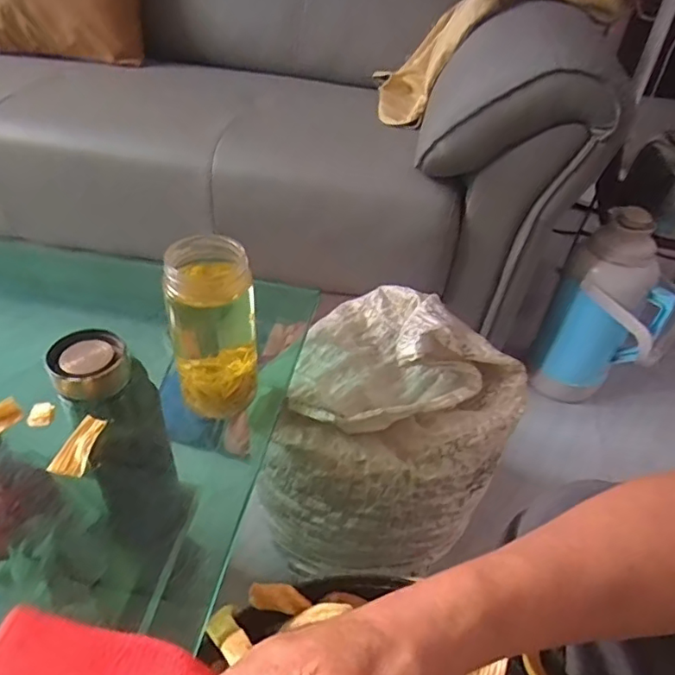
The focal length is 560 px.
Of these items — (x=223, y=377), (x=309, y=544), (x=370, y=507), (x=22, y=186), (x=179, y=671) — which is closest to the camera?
(x=179, y=671)

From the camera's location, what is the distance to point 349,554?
0.73 metres

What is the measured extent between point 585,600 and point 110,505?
1.758 feet

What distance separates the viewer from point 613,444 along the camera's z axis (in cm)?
115.8

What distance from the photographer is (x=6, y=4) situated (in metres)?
1.16

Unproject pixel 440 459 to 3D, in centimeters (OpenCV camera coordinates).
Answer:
(12.4, 14.7, 67.0)

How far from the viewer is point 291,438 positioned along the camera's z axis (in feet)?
2.12

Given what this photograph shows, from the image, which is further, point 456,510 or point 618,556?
point 456,510

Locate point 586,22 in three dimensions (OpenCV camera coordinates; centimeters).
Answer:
(54.6, -68.9, 124.0)

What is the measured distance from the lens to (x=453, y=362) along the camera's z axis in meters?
0.70

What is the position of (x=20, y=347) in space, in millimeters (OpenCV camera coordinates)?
(-647, 21, 1139)

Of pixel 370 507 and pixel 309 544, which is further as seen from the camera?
pixel 309 544

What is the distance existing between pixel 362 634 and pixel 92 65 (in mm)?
1292

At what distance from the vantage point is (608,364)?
1137 millimetres

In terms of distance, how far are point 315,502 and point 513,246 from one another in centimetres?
67.6

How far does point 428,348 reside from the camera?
0.67 m

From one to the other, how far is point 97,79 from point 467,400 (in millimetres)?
1040

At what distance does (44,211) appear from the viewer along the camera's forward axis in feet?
3.35

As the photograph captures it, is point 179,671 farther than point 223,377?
No

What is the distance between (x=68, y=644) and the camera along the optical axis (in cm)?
34.9

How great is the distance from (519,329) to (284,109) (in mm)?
738

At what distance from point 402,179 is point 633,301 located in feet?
1.63

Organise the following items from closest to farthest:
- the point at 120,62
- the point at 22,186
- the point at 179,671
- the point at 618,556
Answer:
the point at 618,556 < the point at 179,671 < the point at 22,186 < the point at 120,62
